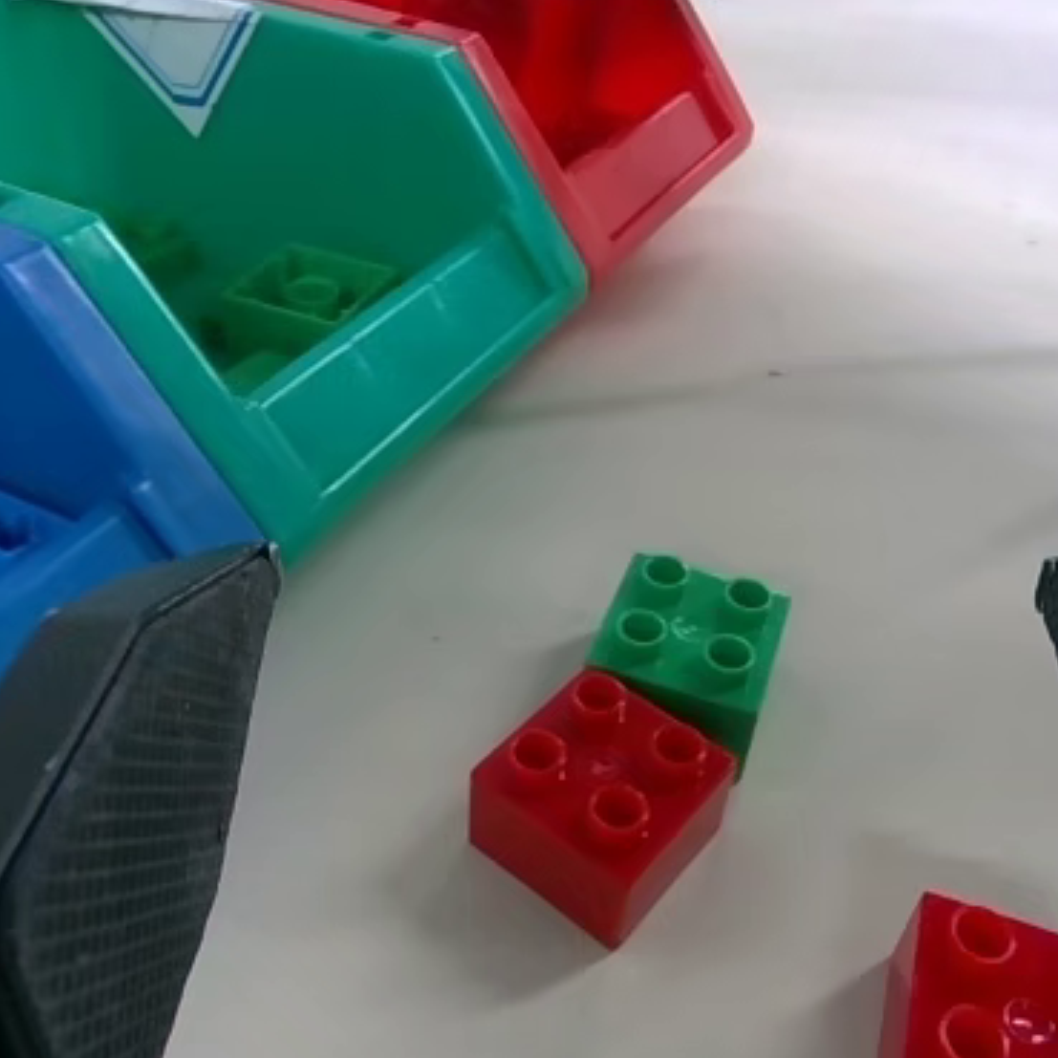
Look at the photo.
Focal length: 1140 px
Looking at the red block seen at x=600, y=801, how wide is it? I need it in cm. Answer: My estimate is 3 centimetres.
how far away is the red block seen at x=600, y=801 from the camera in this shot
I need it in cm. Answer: Around 18 centimetres.
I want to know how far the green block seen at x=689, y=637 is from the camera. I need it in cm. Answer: Depth: 21 centimetres.
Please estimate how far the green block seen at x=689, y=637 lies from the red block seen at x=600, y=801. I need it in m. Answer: Straight line: 0.04 metres.
